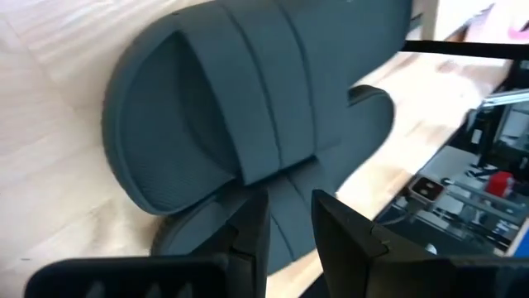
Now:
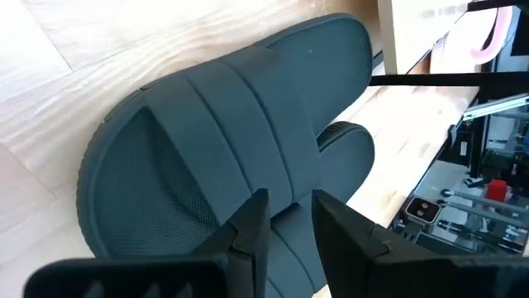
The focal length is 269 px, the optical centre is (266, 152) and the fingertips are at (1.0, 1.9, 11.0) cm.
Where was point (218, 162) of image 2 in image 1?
[249, 101]
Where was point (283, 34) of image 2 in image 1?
out of view
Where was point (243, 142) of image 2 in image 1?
[276, 82]
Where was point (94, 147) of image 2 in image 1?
[122, 69]
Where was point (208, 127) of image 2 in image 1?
[243, 60]
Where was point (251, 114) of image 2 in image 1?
[288, 54]
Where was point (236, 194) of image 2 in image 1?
[261, 139]
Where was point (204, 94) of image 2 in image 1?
[241, 24]
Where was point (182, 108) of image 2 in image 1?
[217, 36]
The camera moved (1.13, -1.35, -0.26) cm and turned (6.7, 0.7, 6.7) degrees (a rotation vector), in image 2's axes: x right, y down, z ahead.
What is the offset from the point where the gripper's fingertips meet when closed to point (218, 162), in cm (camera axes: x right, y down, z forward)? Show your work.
Same point in image 1: (249, 101)
Lens distortion: small
Corrected for the turn = (249, 101) rotated by (-6.7, -0.7, -6.7) degrees = (242, 135)
Parallax in y = 135 - 162 = -27 px
Pixels from centre = 135 - 152 = -17 px
Depth = (focal length × move down - pixels from centre × move ahead) / parallax = (269 × (-1.35) - (-17) × (-0.26)) / (-27) = (-363.15 - 4.42) / (-27) = -367.57 / (-27) = 13.6 cm
Right of the camera = (x - centre x) × depth / focal length = (218 - 266) × 13.6 / 269 = -2.4 cm
Down from the camera = (y - centre y) × depth / focal length = (162 - 152) × 13.6 / 269 = 0.5 cm
Offset = (right, down, depth) - fingertips = (-2.4, 0.5, 13.6) - (1.0, 1.9, 11.0) = (-3.4, -1.4, 2.6) cm
Between the fingers? no
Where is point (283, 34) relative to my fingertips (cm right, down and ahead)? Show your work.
Same point in image 1: out of view, so can't triangulate
Estimated depth ≈ 16.9 cm
Right of the camera = (x - centre x) × depth / focal length = (283 - 266) × 16.9 / 269 = 1.1 cm
Down from the camera = (y - centre y) × depth / focal length = (34 - 152) × 16.9 / 269 = -7.4 cm
Offset = (right, down, depth) - fingertips = (1.1, -7.4, 16.9) - (1.0, 1.9, 11.0) = (0.1, -9.3, 5.9) cm
Between the fingers? no
